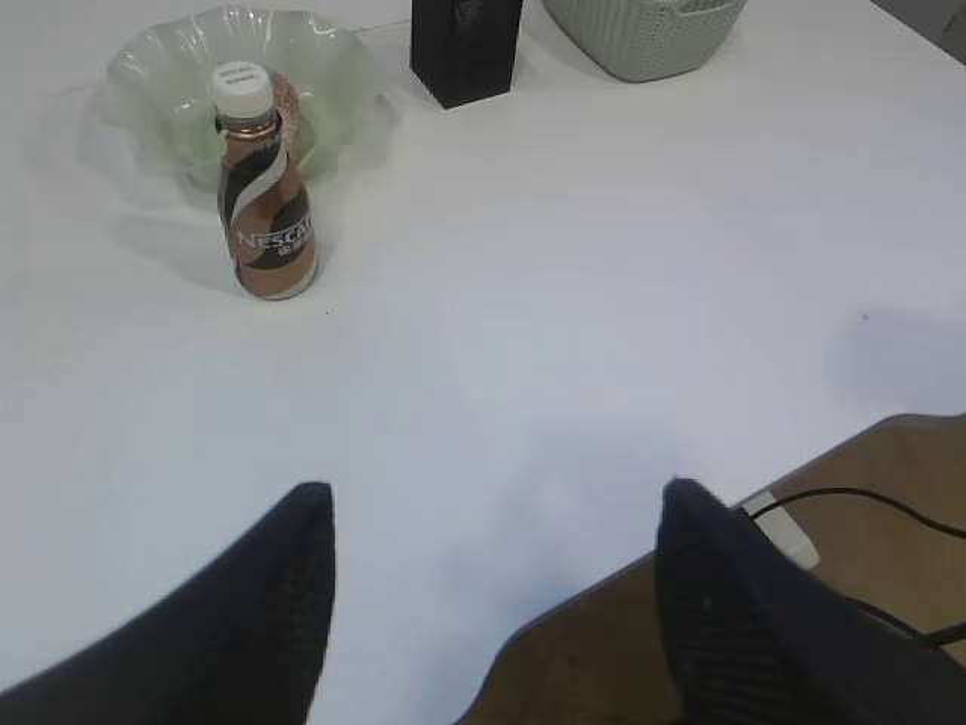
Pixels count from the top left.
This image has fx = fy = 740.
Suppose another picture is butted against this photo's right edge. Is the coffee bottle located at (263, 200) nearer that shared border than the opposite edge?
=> no
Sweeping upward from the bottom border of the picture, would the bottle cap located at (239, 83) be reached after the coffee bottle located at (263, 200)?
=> yes
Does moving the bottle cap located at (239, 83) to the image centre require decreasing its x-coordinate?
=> no
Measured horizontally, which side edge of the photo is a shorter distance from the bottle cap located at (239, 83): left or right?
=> left
